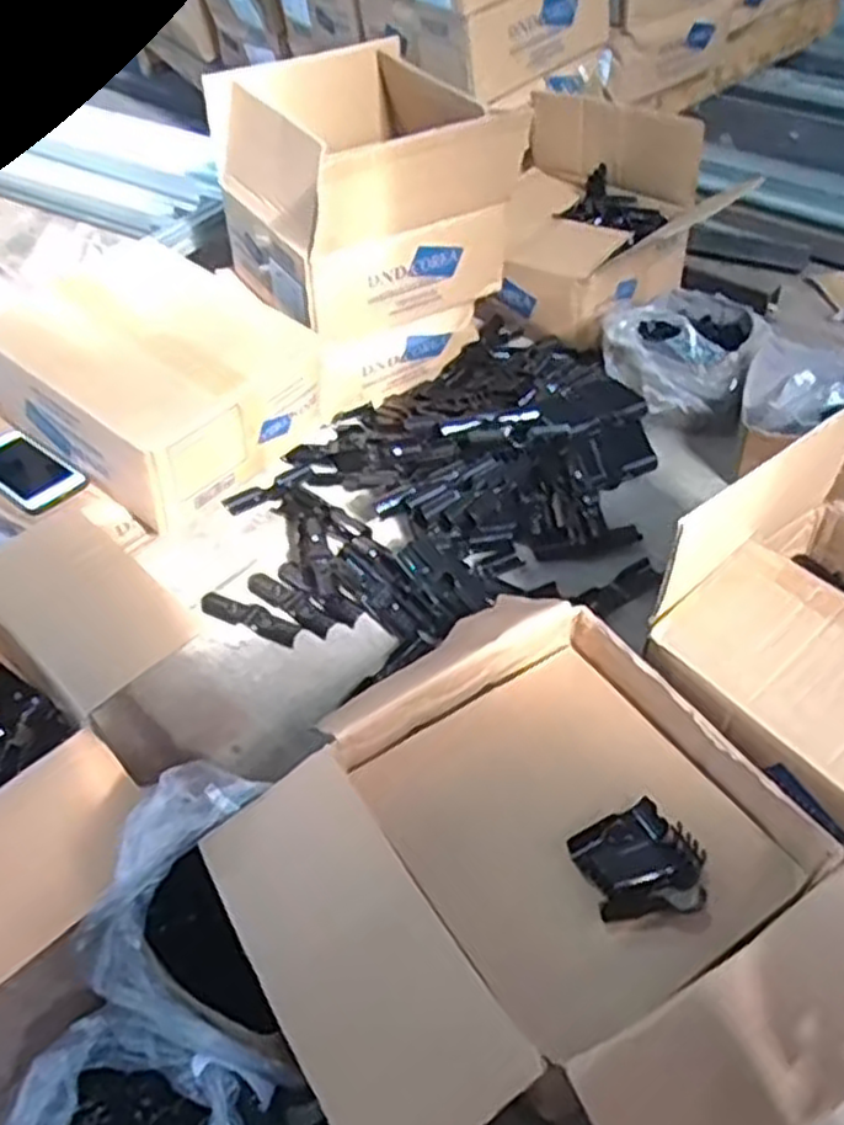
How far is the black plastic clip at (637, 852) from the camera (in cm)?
71.5
